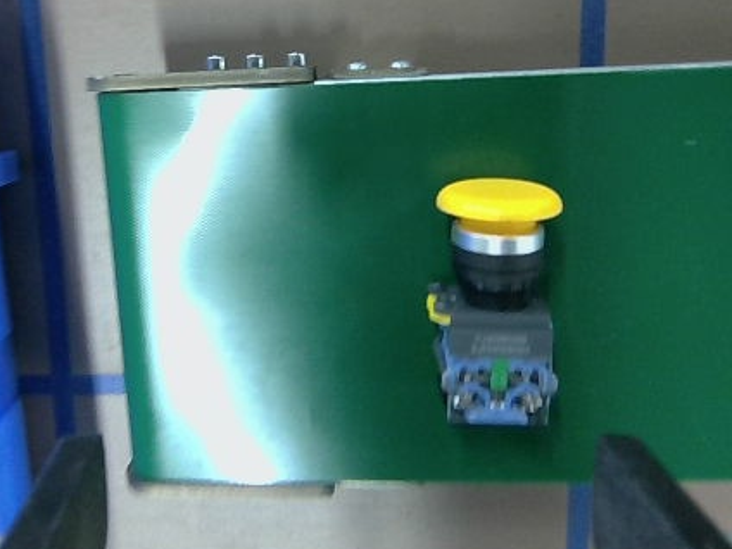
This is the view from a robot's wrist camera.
Taking its longest dimension, the yellow button near (487, 204) measures about 1.6 inches.
The yellow button near (487, 204) appears at a camera distance of 10.5 inches.
